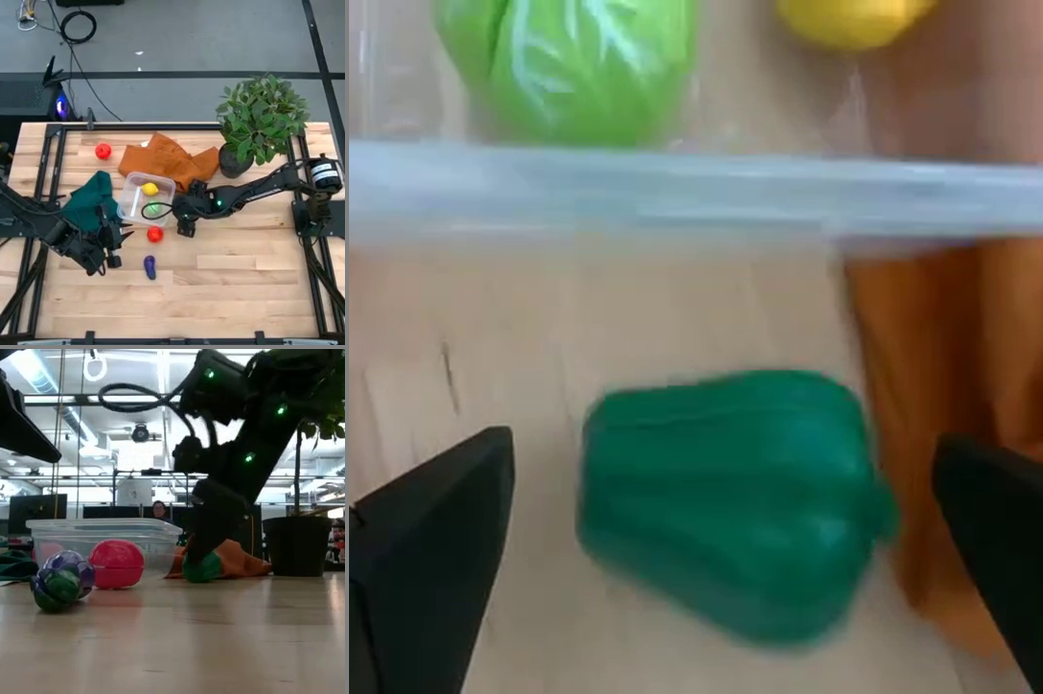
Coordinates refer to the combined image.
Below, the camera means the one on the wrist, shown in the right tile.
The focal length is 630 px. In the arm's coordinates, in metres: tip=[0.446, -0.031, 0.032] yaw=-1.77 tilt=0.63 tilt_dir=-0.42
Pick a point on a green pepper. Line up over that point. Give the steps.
Green pepper: pixel (737, 504)
Going straight down, the gripper lands at: (723, 460)
Offset right in the picture ~ -0.001 m
Offset up in the picture ~ -0.007 m
Picture right, in the arm's axes = (cos(yaw), sin(yaw)) = (cos(-1.77), sin(-1.77)) = (-0.198, -0.980)
Picture up, in the arm's axes = (-sin(yaw), cos(yaw)) = (0.980, -0.198)
Move = offset right * picture right + offset up * picture up = -0.001 * (-0.198, -0.980) + (-0.007) * (0.980, -0.198) = (-0.007, 0.002) m
Goal = tip + move = (0.446, -0.031) + (-0.007, 0.002) = (0.439, -0.029) m
Distance to move = sqrt((-0.007)**2 + 0.002**2) = 0.007 m
Already lined up (within 0.02 m)? 0.007 < 0.02, so yes
